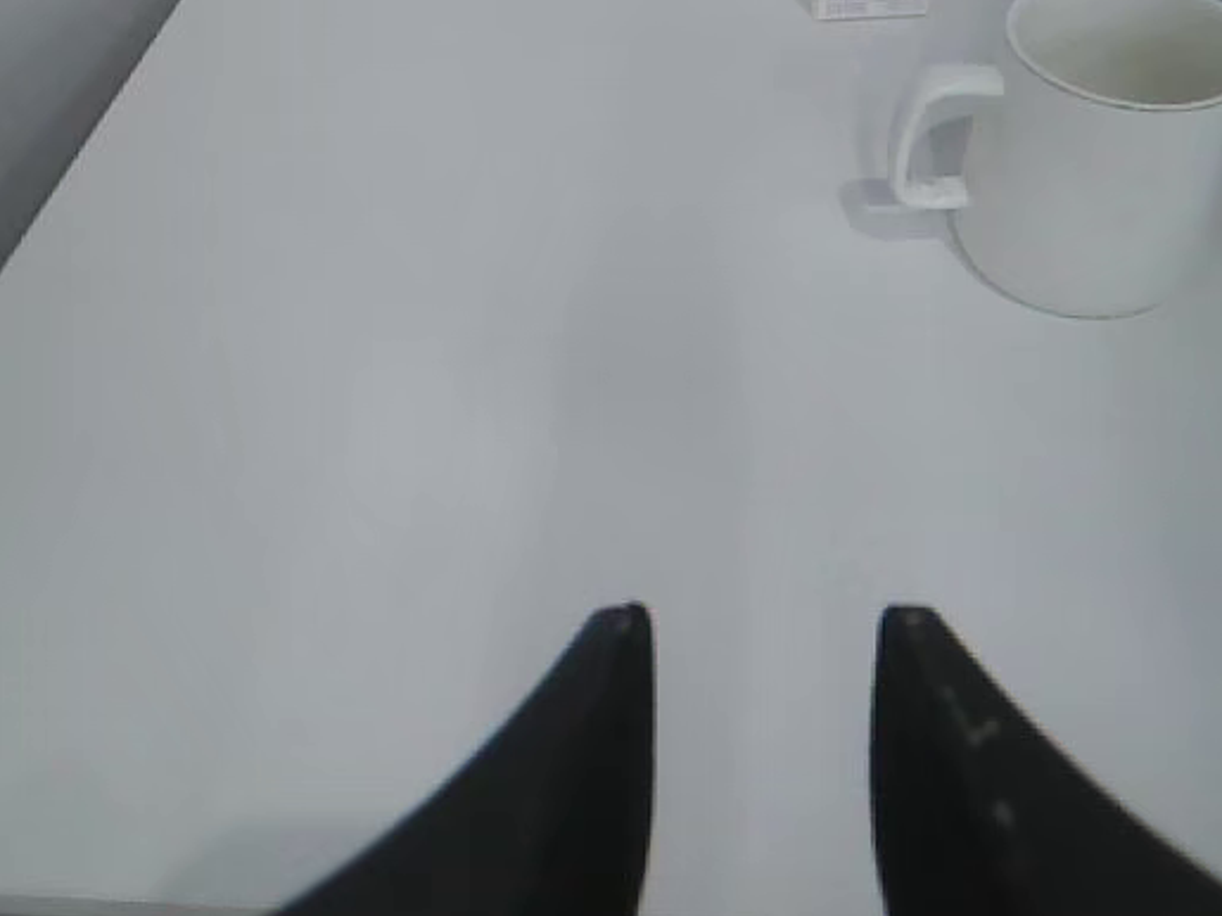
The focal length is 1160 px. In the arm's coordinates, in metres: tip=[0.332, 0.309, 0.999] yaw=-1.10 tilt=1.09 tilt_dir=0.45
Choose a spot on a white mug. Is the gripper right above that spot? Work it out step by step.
White mug: pixel (1102, 145)
Spot straight below the gripper: below the image
Error right in the image: about 0.113 m
Error up in the image: about 0.238 m
Image right, in the arm's axes = (cos(yaw), sin(yaw)) = (cos(-1.10), sin(-1.10)) = (0.454, -0.891)
Image up, in the arm's axes = (-sin(yaw), cos(yaw)) = (0.891, 0.454)
Move = error right * image right + error up * image up = 0.113 * (0.454, -0.891) + 0.238 * (0.891, 0.454) = (0.263, 0.007) m
Goal = tip + move = (0.332, 0.309) + (0.263, 0.007) = (0.595, 0.316) m
Length of the move = sqrt(0.263^2 + 0.007^2) = 0.263 m
Lined up (within 0.02 m)? 0.263 >= 0.02, so no
